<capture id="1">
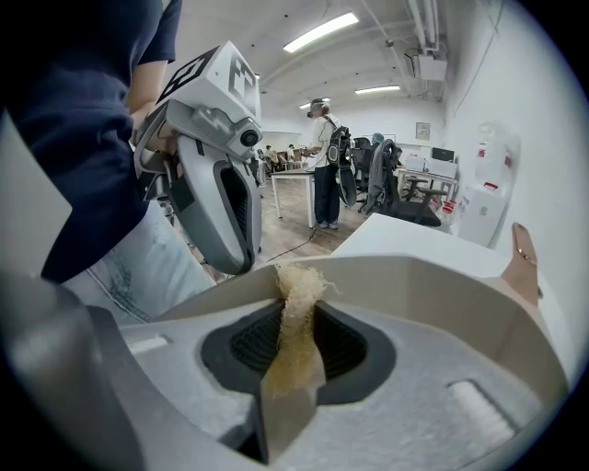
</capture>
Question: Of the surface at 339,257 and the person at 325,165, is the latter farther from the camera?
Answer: Yep.

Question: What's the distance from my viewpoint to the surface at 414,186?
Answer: 1.339 m.

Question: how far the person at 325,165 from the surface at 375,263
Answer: 1.604 m.

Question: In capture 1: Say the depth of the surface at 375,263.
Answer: 0.111 m.

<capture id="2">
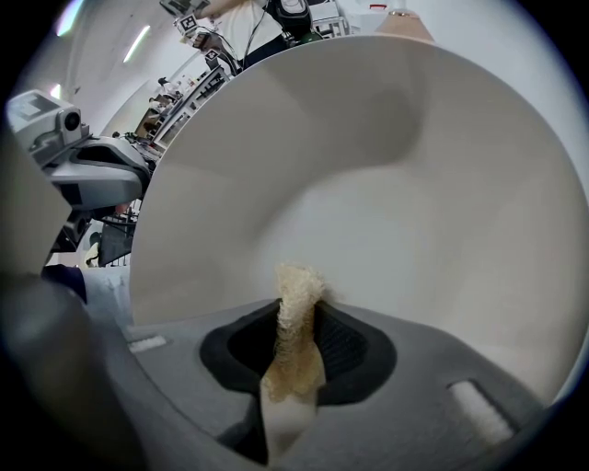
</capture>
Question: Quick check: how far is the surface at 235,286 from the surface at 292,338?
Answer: 0.075 m.

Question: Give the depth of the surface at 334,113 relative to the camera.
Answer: 0.101 m.

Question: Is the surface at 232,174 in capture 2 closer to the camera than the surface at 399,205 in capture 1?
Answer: Yep.

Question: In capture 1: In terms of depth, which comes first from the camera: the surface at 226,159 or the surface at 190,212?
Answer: The surface at 190,212.

